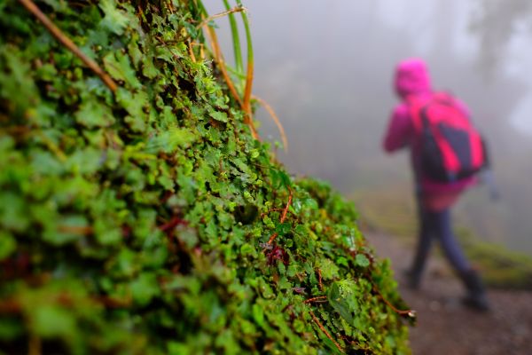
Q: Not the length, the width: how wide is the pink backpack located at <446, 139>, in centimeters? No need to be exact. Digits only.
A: 35
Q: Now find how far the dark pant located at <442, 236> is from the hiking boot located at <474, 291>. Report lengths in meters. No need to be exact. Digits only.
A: 0.41
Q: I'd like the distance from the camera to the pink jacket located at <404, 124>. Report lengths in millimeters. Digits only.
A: 2716
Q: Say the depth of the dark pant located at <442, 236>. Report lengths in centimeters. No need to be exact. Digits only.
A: 271
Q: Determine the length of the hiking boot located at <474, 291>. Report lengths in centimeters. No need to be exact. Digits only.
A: 27
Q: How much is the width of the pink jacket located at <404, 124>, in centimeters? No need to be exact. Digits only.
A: 55
